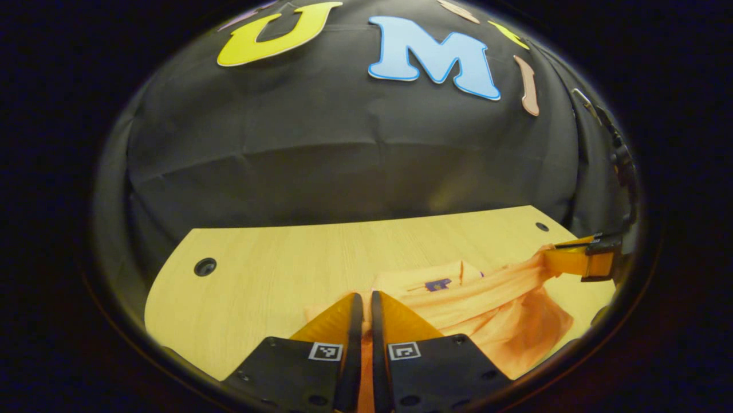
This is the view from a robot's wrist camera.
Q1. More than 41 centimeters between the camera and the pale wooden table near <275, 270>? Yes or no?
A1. No

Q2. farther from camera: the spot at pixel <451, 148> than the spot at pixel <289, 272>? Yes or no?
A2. Yes

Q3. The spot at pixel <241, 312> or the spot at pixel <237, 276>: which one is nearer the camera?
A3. spot at pixel <241, 312>

